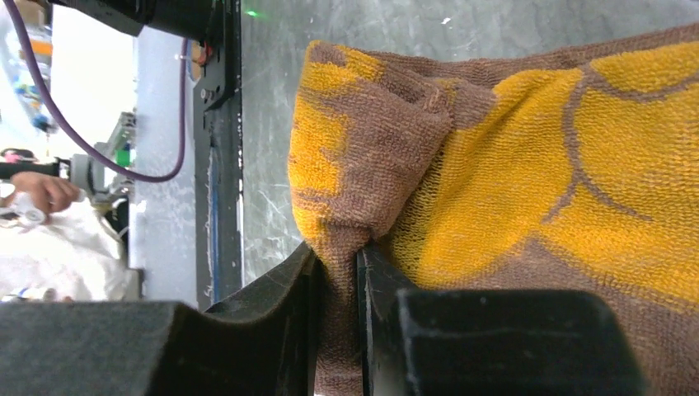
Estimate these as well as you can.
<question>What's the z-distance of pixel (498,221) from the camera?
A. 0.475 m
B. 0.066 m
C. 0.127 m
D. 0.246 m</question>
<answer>C. 0.127 m</answer>
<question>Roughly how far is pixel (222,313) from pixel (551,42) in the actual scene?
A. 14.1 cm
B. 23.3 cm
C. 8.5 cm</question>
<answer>A. 14.1 cm</answer>
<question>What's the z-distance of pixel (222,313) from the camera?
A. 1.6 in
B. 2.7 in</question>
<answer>B. 2.7 in</answer>
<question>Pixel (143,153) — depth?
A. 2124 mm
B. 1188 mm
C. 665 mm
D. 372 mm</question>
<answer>C. 665 mm</answer>
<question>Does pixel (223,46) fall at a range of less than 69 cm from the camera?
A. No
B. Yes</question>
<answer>B. Yes</answer>
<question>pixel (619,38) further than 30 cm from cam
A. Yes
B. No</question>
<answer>B. No</answer>
